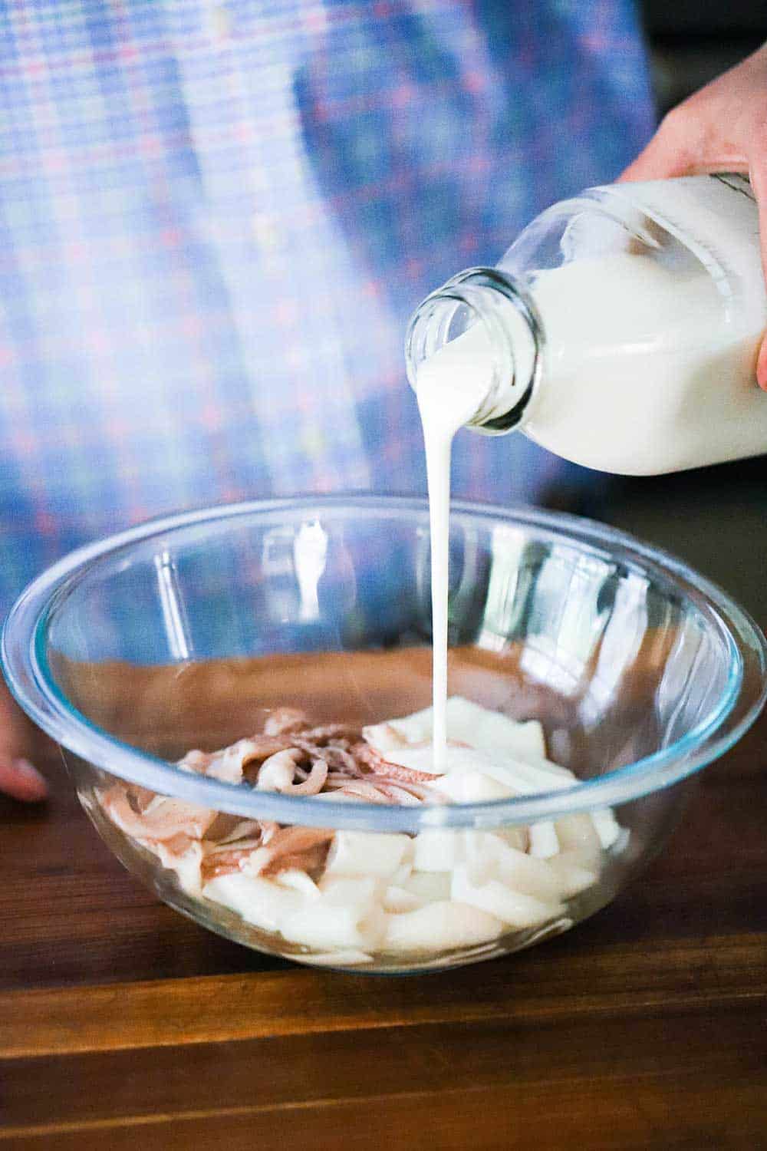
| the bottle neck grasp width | 50 mm |
